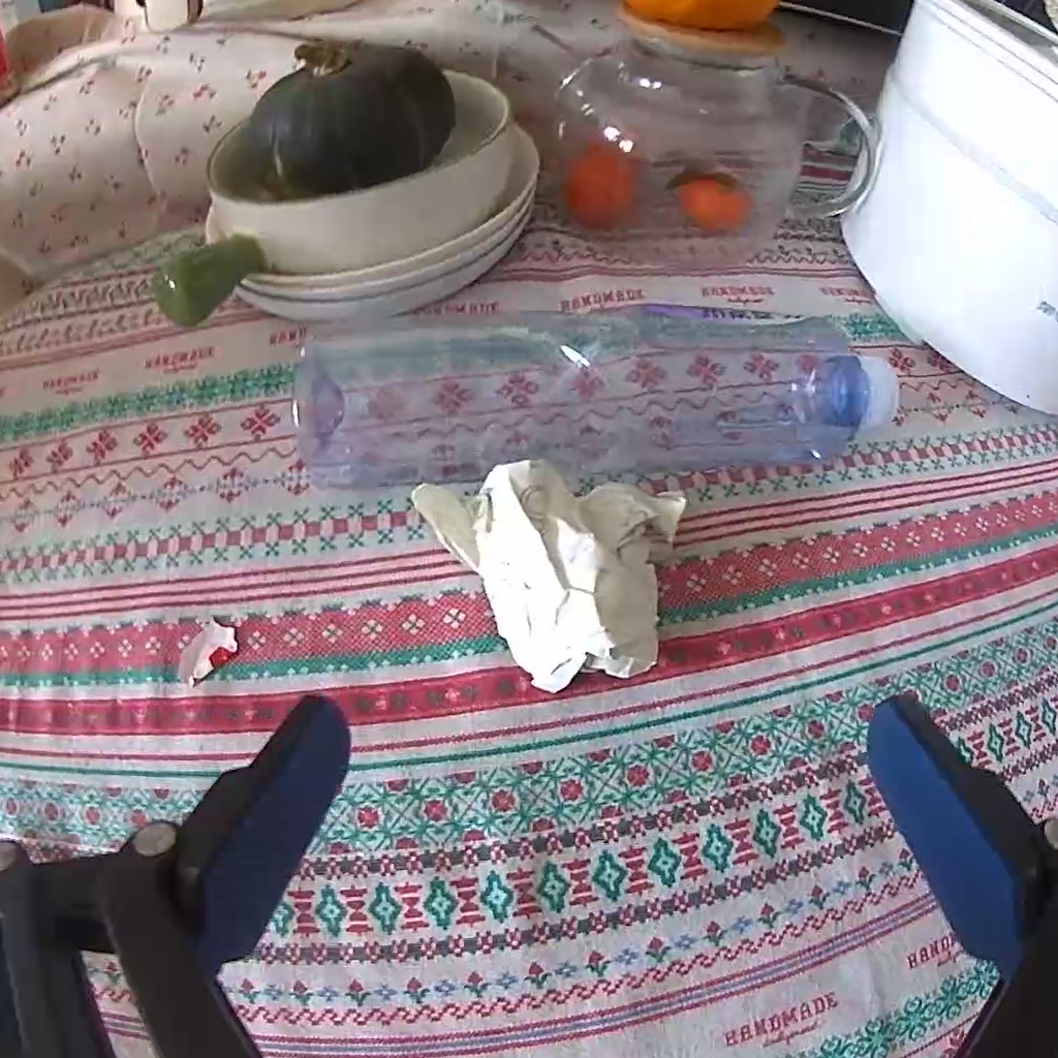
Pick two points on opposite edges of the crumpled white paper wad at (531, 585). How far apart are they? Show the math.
Real size: about 6.3 cm
Edge pixels: (517, 664), (554, 468)
Apparent size = sqrt((554 - 517)^2 + (664 - 468)^2) = 199 px
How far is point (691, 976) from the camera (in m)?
0.16
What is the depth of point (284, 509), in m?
0.22
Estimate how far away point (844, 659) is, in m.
0.22
